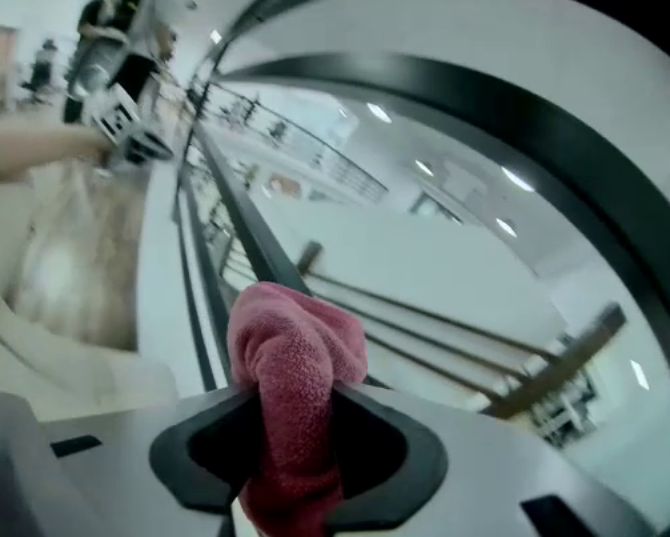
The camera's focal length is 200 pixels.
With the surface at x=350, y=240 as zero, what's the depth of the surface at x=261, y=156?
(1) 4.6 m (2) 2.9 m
2
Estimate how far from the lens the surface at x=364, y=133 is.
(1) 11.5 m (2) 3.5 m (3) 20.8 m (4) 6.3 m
4
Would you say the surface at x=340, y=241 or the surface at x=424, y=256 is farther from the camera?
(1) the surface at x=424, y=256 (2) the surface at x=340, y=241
2
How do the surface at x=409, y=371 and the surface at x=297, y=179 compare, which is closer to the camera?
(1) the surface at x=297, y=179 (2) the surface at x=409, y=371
2
